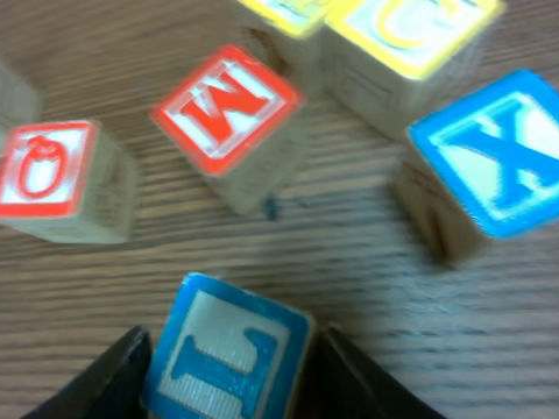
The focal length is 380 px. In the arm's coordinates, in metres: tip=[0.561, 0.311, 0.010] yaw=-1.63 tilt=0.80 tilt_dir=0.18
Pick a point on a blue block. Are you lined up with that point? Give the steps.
Blue block: at (228, 356)
Spot straight below the gripper: (230, 346)
Gap right in the image ≈ 0.004 m
Gap up in the image ≈ -0.002 m
Image right, in the arm's axes = (cos(yaw), sin(yaw)) = (cos(-1.63), sin(-1.63)) = (-0.059, -0.998)
Image up, in the arm's axes = (-sin(yaw), cos(yaw)) = (0.998, -0.059)
Move = gap right × image right + gap up × image up = 0.004 × (-0.059, -0.998) + (-0.002) × (0.998, -0.059) = (-0.002, -0.004) m
New position = tip + move = (0.561, 0.311) + (-0.002, -0.004) = (0.559, 0.307) m
Distance to move = √((-0.002)² + (-0.004)²) = 0.004 m
Lined up (within 0.02 m)? 0.004 < 0.02, so yes
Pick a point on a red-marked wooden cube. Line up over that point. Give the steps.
Red-marked wooden cube: at (226, 115)
Spot straight below the gripper: (230, 346)
Gap right in the image ≈ 0.003 m
Gap up in the image ≈ 0.054 m
Image right, in the arm's axes = (cos(yaw), sin(yaw)) = (cos(-1.63), sin(-1.63)) = (-0.059, -0.998)
Image up, in the arm's axes = (-sin(yaw), cos(yaw)) = (0.998, -0.059)
Move = gap right × image right + gap up × image up = 0.003 × (-0.059, -0.998) + 0.054 × (0.998, -0.059) = (0.054, -0.006) m
New position = tip + move = (0.561, 0.311) + (0.054, -0.006) = (0.615, 0.305) m
Distance to move = √(0.054² + (-0.006)²) = 0.054 m
Lined up already (within 0.02 m)? 0.054 ≥ 0.02, so no
